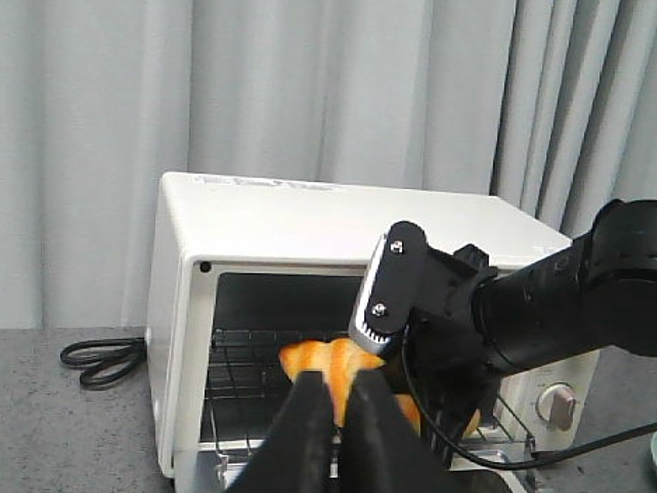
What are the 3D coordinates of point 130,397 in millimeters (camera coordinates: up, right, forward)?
(-137, -180, 642)

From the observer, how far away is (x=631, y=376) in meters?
0.833

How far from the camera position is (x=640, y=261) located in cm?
30.9

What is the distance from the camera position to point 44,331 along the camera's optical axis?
72.6 cm

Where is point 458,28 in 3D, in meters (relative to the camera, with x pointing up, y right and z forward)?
(0.246, 0.147, 0.771)

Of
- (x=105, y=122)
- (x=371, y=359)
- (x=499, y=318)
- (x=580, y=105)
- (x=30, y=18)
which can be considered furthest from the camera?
(x=580, y=105)

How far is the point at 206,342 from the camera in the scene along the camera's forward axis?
1.605 feet

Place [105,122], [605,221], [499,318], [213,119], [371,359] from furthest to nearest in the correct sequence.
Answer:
1. [213,119]
2. [105,122]
3. [371,359]
4. [499,318]
5. [605,221]

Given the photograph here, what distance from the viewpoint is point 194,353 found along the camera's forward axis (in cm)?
48.7

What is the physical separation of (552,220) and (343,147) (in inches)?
12.49

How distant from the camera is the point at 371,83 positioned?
2.485 ft

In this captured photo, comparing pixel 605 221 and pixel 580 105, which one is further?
pixel 580 105

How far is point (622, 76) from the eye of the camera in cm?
84.1

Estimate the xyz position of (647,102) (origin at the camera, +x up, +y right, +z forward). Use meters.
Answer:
(0.187, 0.416, 0.893)

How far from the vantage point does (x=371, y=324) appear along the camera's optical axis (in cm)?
38.0

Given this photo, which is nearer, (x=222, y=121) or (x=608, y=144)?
(x=222, y=121)

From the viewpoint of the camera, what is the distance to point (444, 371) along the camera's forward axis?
16.26 inches

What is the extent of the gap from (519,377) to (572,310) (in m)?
0.239

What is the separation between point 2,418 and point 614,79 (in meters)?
0.758

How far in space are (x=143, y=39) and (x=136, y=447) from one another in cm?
37.0

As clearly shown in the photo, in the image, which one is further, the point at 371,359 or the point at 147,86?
the point at 147,86

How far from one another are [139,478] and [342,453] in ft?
1.596

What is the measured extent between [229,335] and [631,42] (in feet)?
1.948
